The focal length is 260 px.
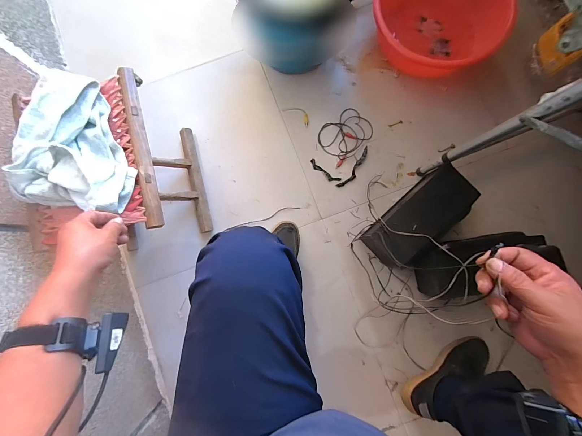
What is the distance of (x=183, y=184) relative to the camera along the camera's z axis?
0.752m

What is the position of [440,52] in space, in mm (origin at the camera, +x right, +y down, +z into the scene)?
(471, -524, 832)

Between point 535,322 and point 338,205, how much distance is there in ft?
1.773

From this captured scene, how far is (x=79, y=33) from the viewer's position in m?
0.828

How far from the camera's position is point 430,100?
80.9cm

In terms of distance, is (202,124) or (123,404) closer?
(123,404)

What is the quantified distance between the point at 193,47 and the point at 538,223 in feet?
3.920

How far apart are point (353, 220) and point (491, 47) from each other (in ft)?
2.106

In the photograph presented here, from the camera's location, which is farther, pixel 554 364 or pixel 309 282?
pixel 309 282

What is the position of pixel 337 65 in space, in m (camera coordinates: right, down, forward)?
(0.147, -0.480, 0.827)

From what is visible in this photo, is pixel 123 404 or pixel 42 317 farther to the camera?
pixel 123 404

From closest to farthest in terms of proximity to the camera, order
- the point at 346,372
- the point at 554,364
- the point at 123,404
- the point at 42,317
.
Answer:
the point at 554,364 < the point at 42,317 < the point at 123,404 < the point at 346,372

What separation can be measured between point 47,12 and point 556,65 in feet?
4.859

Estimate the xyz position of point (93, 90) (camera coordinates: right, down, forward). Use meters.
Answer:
(-0.367, -0.237, 0.490)

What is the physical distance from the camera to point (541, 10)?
0.773 meters

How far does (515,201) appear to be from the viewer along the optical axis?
825mm

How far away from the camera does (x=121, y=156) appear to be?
498 millimetres

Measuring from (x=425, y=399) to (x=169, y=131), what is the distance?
100.9cm

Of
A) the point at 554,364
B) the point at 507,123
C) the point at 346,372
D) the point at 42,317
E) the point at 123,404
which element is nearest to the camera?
the point at 554,364

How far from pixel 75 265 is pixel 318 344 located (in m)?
0.613

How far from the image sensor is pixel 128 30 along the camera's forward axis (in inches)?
33.39

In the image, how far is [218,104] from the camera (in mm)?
815

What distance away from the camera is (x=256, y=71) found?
2.606 feet
